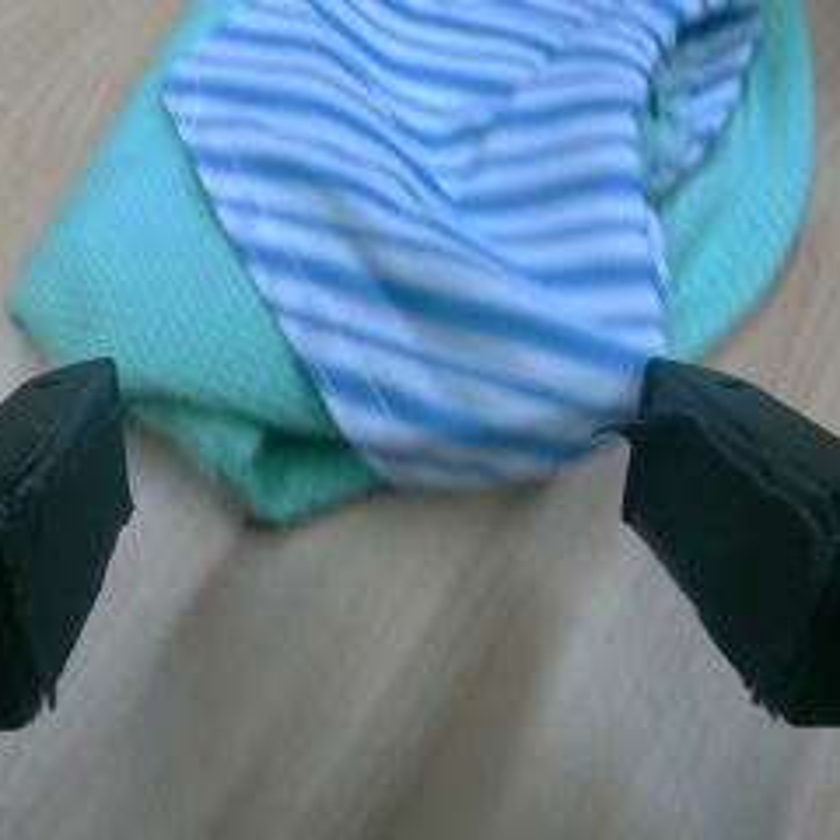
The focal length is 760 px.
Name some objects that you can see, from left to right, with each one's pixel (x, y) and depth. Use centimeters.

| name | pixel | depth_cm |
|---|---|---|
| teal cloth | [138, 267] | 12.1 |
| blue striped cloth | [446, 215] | 12.1 |

